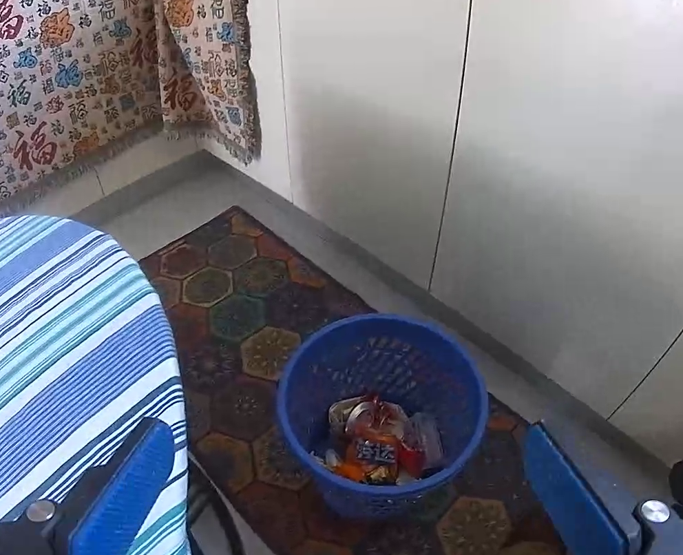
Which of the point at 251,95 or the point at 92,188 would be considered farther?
the point at 92,188

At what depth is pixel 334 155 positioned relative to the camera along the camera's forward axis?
2.590 ft

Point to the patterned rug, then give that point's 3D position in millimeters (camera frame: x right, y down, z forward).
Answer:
[279,315], at (-129, 80, 876)

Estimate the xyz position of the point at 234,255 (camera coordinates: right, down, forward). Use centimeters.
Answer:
(-26.4, -5.4, 101.9)

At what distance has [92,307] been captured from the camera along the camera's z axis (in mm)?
290

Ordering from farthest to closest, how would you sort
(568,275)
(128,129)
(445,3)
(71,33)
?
(128,129), (71,33), (568,275), (445,3)

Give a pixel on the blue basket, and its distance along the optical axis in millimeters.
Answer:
[383,415], 632 millimeters

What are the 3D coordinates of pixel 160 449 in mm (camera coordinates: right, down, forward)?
(-47, 45, 96)

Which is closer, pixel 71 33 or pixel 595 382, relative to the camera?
pixel 595 382

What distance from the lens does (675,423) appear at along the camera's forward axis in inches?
18.75

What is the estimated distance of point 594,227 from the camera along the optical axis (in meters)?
0.47

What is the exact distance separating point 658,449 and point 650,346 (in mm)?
227

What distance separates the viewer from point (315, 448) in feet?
2.00

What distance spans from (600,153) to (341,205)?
0.55 meters

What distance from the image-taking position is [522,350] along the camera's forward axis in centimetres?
67.6

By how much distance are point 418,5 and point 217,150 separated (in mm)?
820

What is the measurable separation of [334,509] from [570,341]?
0.44 meters

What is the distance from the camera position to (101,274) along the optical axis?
31.9cm

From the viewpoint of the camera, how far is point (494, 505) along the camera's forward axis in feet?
1.90
